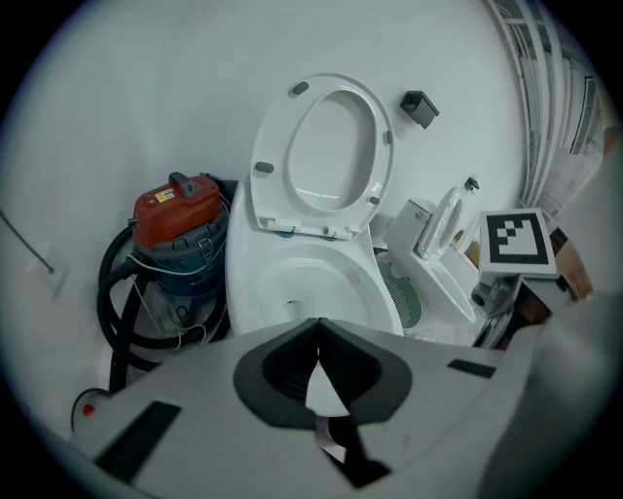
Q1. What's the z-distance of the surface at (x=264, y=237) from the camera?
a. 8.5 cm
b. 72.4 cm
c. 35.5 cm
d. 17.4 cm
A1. c

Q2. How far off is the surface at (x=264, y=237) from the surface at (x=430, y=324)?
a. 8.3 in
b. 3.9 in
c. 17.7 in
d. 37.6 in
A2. d

